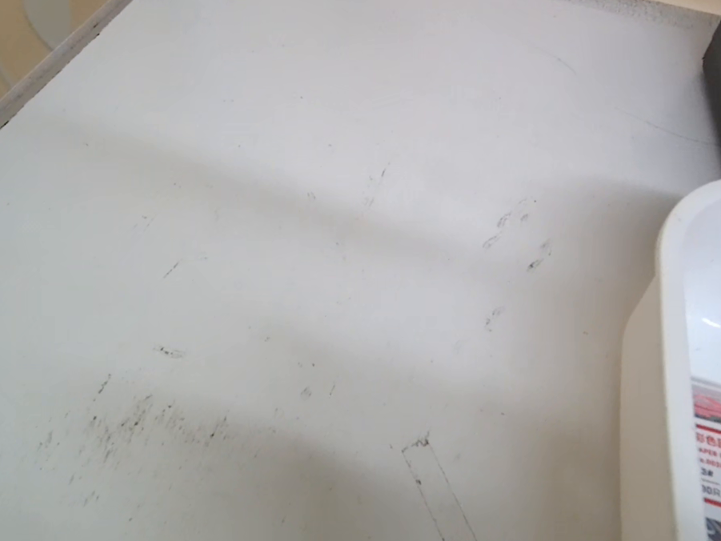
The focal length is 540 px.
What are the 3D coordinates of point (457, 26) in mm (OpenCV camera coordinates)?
(69, -162, 397)

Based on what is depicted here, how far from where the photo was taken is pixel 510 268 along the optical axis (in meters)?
0.273

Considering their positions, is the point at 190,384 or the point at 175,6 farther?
the point at 175,6

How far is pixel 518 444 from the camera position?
0.722ft

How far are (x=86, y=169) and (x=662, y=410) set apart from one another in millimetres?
297

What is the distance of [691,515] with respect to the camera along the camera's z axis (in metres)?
0.139

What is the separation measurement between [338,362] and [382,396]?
0.025 meters

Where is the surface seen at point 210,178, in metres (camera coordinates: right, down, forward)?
(-0.084, -0.047, 0.302)

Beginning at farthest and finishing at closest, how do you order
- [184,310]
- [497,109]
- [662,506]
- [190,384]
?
[497,109] → [184,310] → [190,384] → [662,506]

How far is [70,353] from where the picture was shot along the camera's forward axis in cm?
23.6

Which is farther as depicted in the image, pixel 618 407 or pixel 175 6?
pixel 175 6

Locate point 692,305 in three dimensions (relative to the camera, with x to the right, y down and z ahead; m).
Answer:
(0.149, 0.016, 0.244)

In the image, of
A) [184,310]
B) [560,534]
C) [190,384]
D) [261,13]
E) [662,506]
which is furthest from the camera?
[261,13]

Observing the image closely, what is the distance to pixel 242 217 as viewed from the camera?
285 millimetres

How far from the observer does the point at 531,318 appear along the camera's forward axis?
0.841 ft

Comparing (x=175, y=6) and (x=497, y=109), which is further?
(x=175, y=6)

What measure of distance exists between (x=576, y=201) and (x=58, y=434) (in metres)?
0.277

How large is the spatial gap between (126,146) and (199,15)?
131mm

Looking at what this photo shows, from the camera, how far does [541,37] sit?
39.2 cm

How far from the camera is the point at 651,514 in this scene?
6.43 inches

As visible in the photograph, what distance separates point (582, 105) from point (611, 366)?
177mm

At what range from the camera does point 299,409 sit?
225 millimetres

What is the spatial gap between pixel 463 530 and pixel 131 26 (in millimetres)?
370
